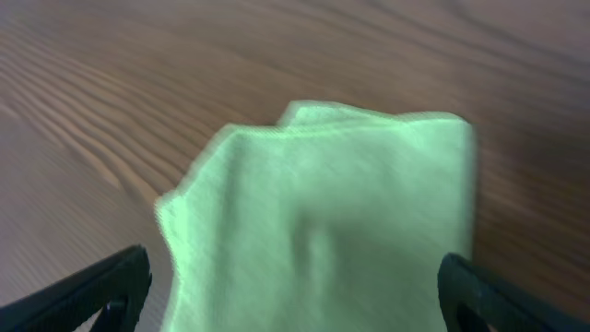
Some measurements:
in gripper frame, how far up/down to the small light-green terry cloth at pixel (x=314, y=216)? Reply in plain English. The up/down move of the end effector in its own frame that lines it up with the small light-green terry cloth at pixel (x=314, y=216) is 3.4 cm down.
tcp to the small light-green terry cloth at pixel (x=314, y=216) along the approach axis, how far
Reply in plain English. Ignoring sideways offset, the small light-green terry cloth at pixel (x=314, y=216) is ahead of the fingertips along the approach axis by 8.3 cm.
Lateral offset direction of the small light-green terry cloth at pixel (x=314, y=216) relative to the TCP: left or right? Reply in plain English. To grasp the small light-green terry cloth at pixel (x=314, y=216), the jaws have to slide right.
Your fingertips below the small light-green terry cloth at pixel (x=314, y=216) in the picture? Yes.
